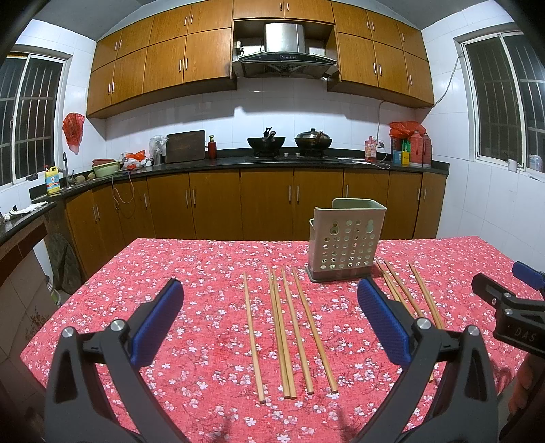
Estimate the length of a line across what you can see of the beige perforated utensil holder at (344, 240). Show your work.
Real size ≈ 15.8 cm
Edge pixels: (344, 279), (348, 197)
Size in the image = √((348 - 344)² + (279 - 197)²) = 82 px
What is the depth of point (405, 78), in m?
1.344
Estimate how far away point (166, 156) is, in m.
1.818
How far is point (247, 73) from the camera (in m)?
1.542
